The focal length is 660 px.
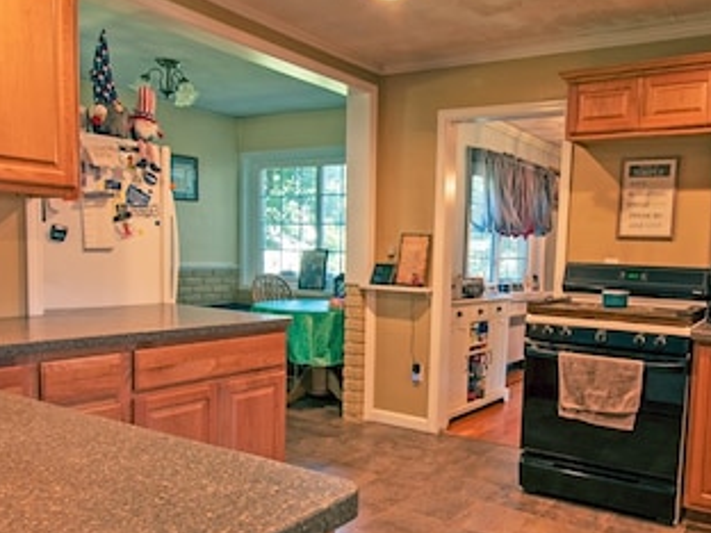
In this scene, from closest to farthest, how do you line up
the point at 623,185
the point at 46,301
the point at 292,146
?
the point at 46,301 < the point at 623,185 < the point at 292,146

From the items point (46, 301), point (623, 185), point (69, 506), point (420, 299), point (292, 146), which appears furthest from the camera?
point (292, 146)

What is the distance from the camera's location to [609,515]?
9.63 feet

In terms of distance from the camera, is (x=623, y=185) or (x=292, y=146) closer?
(x=623, y=185)

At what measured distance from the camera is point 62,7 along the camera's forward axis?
8.40ft

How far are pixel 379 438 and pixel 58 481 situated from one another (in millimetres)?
3512

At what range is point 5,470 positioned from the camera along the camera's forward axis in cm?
93

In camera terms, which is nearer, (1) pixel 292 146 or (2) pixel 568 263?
(2) pixel 568 263

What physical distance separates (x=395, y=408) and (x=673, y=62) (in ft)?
9.08

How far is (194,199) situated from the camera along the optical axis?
21.1 ft

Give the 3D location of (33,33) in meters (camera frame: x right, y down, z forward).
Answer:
(-1.09, -0.79, 2.48)

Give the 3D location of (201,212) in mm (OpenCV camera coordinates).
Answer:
(-1420, -486, 6515)

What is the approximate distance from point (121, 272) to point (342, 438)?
182 centimetres

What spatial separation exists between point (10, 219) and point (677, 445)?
2.97 meters

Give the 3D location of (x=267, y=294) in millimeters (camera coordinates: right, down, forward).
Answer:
(-776, 279, 6196)

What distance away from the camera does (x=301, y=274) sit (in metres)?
6.40

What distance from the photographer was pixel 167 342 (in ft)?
8.40

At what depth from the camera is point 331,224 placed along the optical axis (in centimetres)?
642

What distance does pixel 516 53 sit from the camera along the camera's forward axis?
158 inches

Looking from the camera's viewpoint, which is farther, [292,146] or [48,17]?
[292,146]

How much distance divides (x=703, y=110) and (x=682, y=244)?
2.40ft

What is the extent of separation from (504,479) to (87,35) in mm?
3875

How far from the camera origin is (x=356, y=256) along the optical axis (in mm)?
4681
